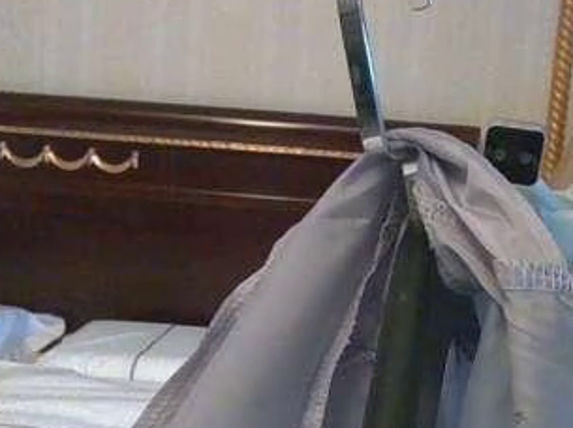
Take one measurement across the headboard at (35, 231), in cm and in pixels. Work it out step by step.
Real span ≈ 51.6 cm
Edge pixels: (30, 307), (46, 96)
Span in the image = √((46 − 30)² + (307 − 96)²) = 212 px
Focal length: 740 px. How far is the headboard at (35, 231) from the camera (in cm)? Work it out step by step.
Distance = focal length × real span / span in the image = 740 × 51.6 / 212 = 180.1 cm
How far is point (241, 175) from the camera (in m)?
1.775
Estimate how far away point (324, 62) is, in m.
1.782
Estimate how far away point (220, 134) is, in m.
1.762
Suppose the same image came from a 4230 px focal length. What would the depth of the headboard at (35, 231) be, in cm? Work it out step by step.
Distance = focal length × real span / span in the image = 4230 × 51.6 / 212 = 1029.6 cm
